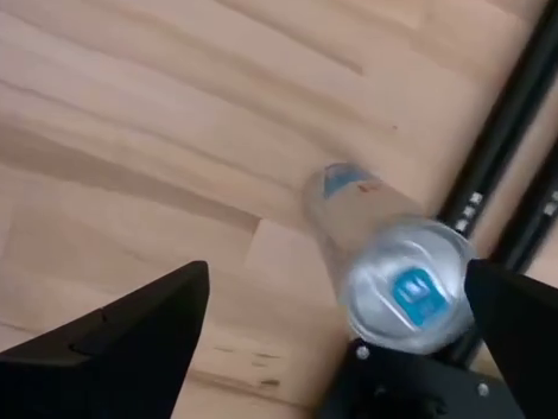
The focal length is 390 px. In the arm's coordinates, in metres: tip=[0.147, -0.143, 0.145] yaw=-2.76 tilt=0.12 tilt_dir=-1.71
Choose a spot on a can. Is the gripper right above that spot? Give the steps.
Can: pixel (397, 254)
Going straight down, the gripper lands at: (307, 176)
Gap right in the image ≈ 0.023 m
Gap up in the image ≈ -0.005 m
Image right, in the arm's axes = (cos(yaw), sin(yaw)) = (cos(-2.76), sin(-2.76)) = (-0.928, -0.372)
Image up, in the arm's axes = (-sin(yaw), cos(yaw)) = (0.372, -0.928)
Move = gap right × image right + gap up × image up = 0.023 × (-0.928, -0.372) + (-0.005) × (0.372, -0.928) = (-0.023, -0.004) m
Target = tip + move = (0.147, -0.143) + (-0.023, -0.004) = (0.124, -0.147) m
Length of the move = √((-0.023)² + (-0.004)²) = 0.023 m
Lined up (within 0.02 m)? 0.023 ≥ 0.02, so no
